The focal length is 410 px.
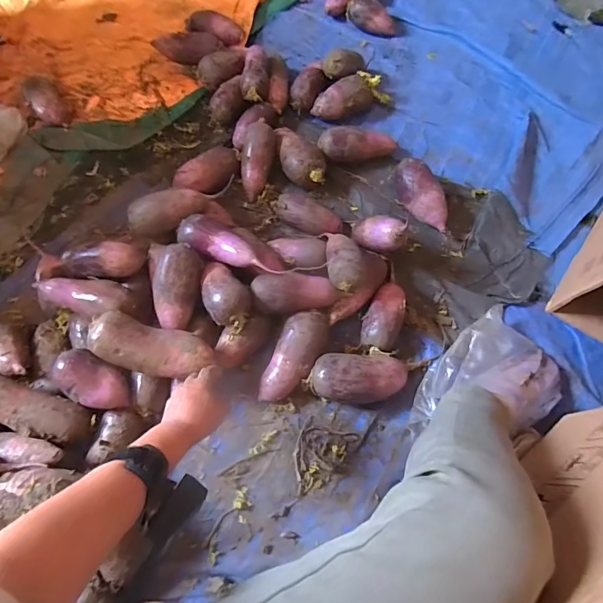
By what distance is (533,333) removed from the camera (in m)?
0.739

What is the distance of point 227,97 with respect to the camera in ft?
2.894

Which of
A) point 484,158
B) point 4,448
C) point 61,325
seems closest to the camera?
point 4,448

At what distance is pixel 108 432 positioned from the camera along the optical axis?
2.093ft

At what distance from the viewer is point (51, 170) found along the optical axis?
2.872ft

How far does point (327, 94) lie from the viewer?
0.884m

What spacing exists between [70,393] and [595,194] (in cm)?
103.0

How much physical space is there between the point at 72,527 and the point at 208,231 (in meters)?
0.488

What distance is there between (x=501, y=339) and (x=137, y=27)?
116.1cm

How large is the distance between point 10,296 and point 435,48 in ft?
3.576

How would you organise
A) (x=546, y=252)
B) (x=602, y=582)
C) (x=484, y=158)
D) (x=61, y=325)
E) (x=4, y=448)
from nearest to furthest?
(x=602, y=582) → (x=4, y=448) → (x=61, y=325) → (x=546, y=252) → (x=484, y=158)

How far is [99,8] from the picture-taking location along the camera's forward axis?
1072 mm

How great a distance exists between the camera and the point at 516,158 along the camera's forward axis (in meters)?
0.846

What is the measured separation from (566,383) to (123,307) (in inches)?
29.75

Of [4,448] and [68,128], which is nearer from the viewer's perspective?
[4,448]

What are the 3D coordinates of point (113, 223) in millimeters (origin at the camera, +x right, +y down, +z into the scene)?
(-383, -159, 835)

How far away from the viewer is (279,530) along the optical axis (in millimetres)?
641

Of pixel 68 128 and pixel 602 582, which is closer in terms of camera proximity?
pixel 602 582

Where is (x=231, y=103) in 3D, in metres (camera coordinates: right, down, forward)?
(-0.152, -0.428, 0.885)

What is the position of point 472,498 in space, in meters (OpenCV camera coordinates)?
(0.122, 0.140, 0.292)

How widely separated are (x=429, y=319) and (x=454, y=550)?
532 millimetres

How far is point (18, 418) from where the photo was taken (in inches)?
23.43
